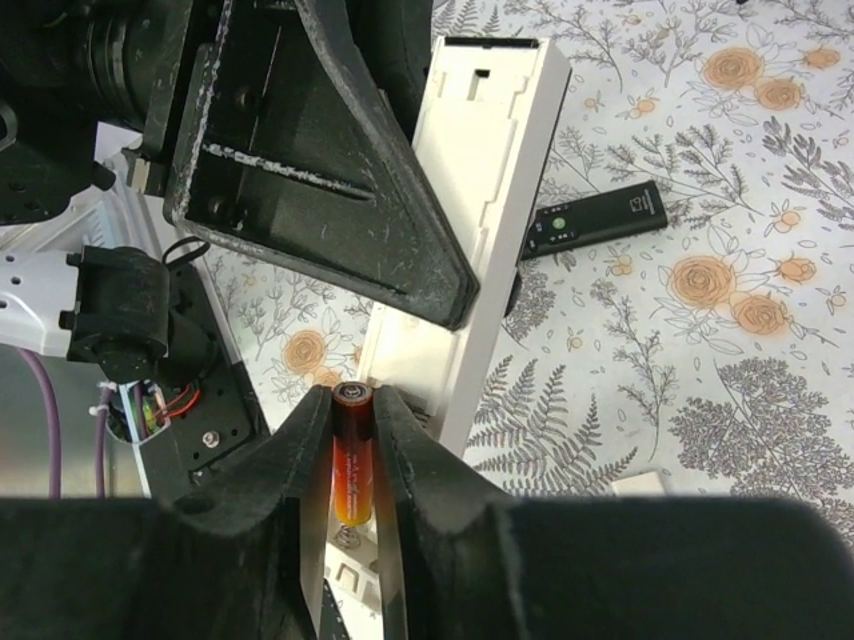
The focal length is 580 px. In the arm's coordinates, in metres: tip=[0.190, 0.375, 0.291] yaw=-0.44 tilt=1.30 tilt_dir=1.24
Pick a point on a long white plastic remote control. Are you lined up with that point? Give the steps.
Long white plastic remote control: at (491, 160)
Where the gripper would land if it went straight down: (351, 397)
Error right in the picture: about 0.044 m
Error up in the picture: about 0.045 m
Picture right, in the arm's axes = (cos(yaw), sin(yaw)) = (cos(-0.44), sin(-0.44)) = (0.905, -0.426)
Picture up, in the arm's axes = (-sin(yaw), cos(yaw)) = (0.426, 0.905)
Move = error right * picture right + error up * picture up = 0.044 * (0.905, -0.426) + 0.045 * (0.426, 0.905) = (0.059, 0.022) m
Goal = tip + move = (0.190, 0.375) + (0.059, 0.022) = (0.249, 0.397) m
Length of the move = sqrt(0.059^2 + 0.022^2) = 0.063 m
Lined up (within 0.02 m)? 0.063 >= 0.02, so no
